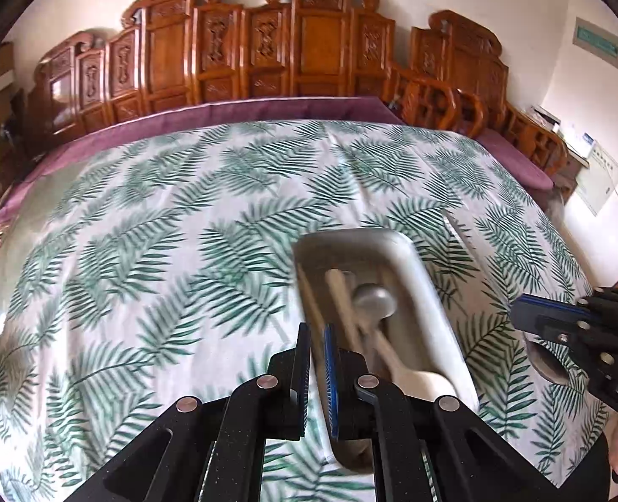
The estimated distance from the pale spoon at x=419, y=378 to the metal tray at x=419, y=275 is 9.7 cm.
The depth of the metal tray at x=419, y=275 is 23.1 cm.
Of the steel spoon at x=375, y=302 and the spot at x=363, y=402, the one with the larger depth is the steel spoon at x=375, y=302.
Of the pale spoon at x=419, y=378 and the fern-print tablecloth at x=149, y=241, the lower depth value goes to the pale spoon.
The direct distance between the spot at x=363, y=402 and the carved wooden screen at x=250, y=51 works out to 126.5 cm.
